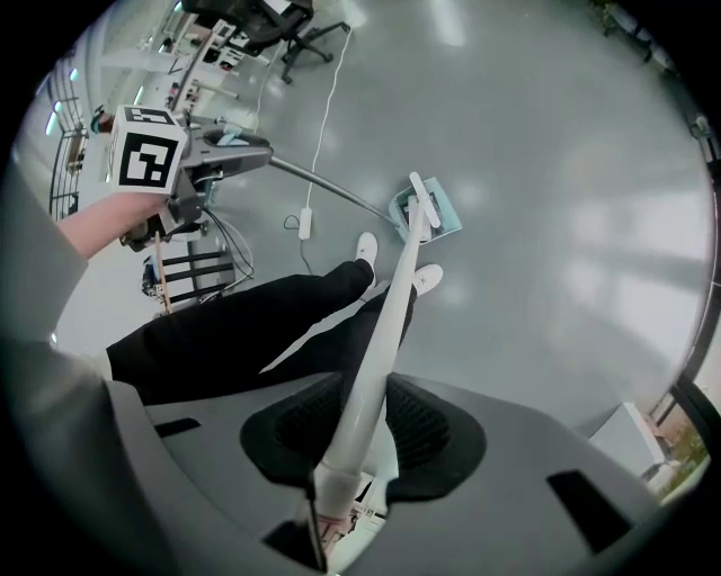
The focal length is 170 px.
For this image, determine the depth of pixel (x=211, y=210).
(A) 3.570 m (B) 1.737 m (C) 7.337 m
(B)
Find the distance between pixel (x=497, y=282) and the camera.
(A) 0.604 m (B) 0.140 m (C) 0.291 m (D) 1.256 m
(A)
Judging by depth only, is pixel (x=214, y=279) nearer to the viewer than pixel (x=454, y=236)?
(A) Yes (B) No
(B)
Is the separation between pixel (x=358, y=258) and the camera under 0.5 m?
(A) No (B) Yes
(A)
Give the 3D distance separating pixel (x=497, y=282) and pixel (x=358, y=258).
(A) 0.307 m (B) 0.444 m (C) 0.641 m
(C)
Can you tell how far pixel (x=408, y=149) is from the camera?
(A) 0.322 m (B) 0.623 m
(B)
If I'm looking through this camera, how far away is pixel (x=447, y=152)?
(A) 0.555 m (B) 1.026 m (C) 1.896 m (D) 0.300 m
(A)
